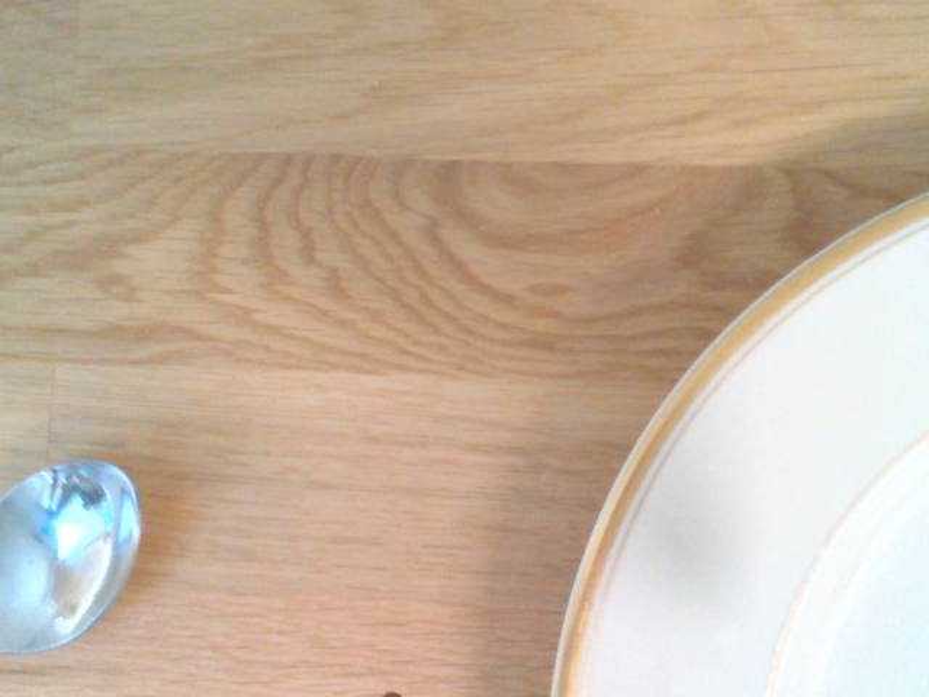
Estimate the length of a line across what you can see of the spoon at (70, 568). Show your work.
Real size ~ 3.7 cm
Edges: (70, 463), (70, 641)
Size in pixels = 641 - 463 = 178 px
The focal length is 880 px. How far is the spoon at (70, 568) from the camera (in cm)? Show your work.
Depth = focal length * real size / size in pixels = 880 * 3.7 / 178 = 18.3 cm
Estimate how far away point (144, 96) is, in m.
0.20
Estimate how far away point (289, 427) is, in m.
0.20
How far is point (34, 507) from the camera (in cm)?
18.3
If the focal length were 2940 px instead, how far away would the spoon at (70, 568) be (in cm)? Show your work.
Depth = focal length * real size / size in pixels = 2940 * 3.7 / 178 = 61.1 cm
